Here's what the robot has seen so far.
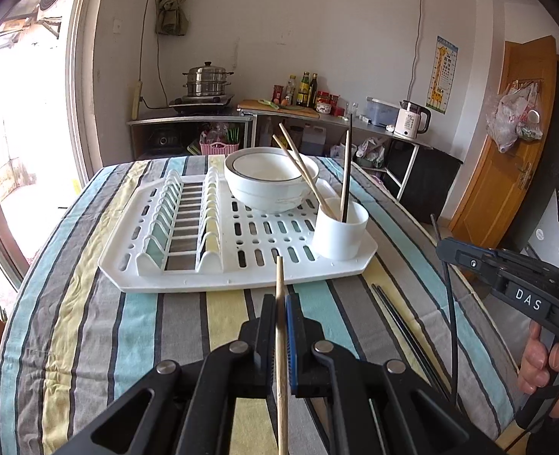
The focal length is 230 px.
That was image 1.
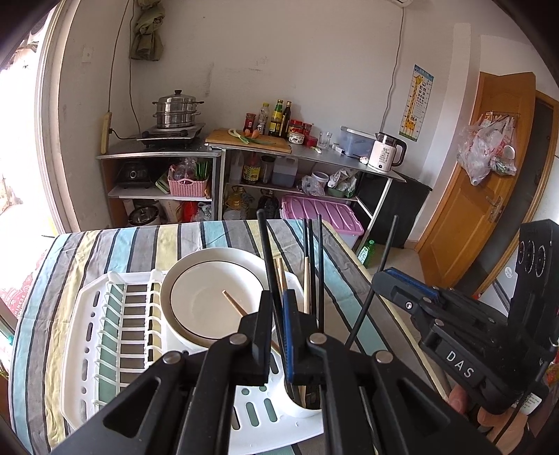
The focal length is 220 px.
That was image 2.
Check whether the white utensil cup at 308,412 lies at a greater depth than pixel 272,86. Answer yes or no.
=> no
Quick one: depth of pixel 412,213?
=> about 163.9 centimetres
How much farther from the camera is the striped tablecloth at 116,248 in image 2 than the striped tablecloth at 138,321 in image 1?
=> 14.5 centimetres
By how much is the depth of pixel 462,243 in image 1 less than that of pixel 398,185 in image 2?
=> 133.4 centimetres
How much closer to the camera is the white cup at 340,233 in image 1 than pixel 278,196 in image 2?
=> 126.8 centimetres
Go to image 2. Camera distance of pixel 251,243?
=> about 44.4 centimetres
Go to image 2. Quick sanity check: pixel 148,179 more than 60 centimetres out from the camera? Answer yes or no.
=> yes
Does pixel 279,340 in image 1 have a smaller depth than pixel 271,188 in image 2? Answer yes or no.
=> yes
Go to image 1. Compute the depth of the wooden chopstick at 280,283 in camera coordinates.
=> about 13.5 centimetres
